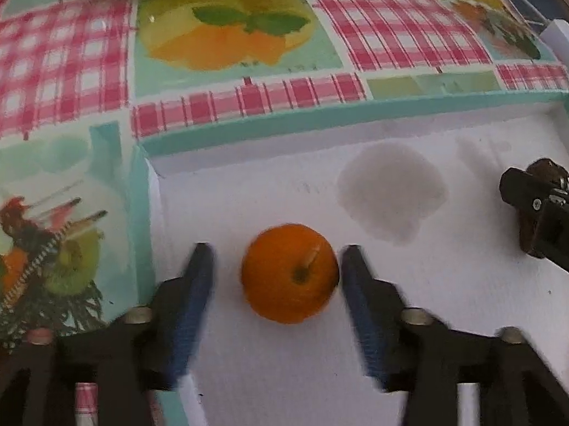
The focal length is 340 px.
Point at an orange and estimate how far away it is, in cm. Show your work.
Location: (290, 265)
Edges: (246, 252), (331, 295)
Apparent span = √((331 − 246)² + (295 − 252)²) = 95 px
Real span ≈ 3.3 cm
Distance = focal length × real span / apparent span = 340 × 3.3 / 95 = 11.8 cm
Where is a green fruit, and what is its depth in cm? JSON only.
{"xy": [74, 270], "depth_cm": 12.5}
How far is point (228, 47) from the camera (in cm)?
17.9
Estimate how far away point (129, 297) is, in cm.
12.4
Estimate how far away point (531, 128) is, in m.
0.188
